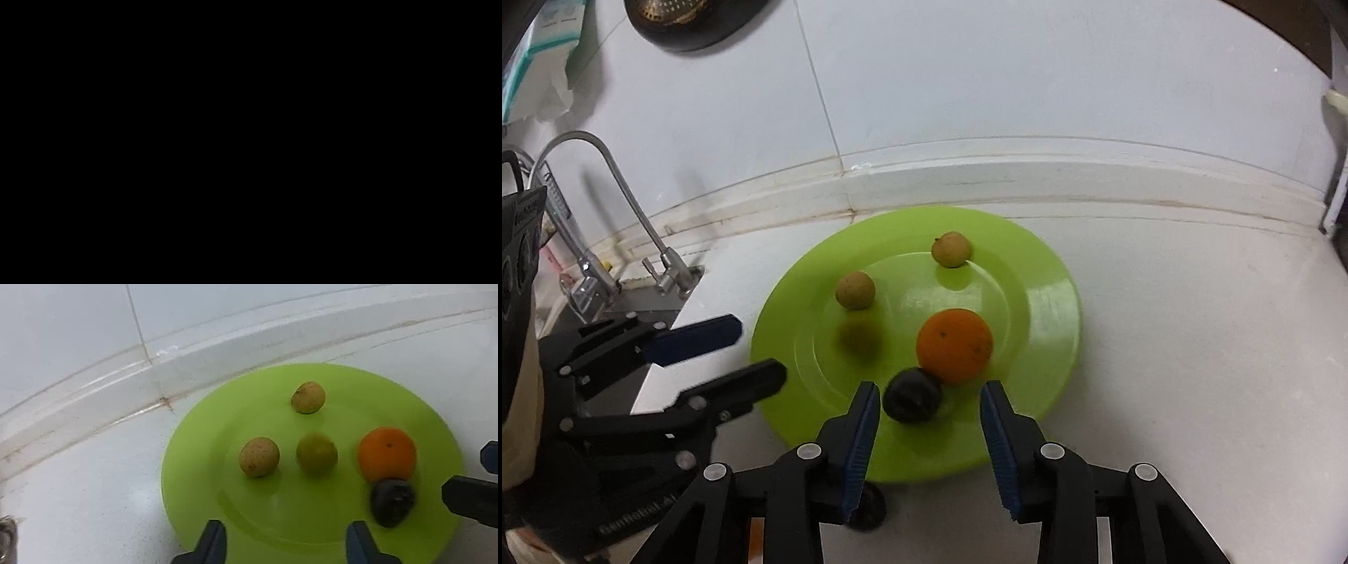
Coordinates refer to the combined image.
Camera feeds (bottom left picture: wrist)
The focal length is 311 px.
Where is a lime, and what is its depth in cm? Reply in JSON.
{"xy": [316, 453], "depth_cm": 20.8}
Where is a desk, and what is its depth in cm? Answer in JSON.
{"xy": [98, 511], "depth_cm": 20.7}
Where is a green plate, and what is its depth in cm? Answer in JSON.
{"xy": [437, 429], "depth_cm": 22.7}
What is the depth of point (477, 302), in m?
0.453
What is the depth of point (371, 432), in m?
0.203
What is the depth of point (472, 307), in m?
0.452
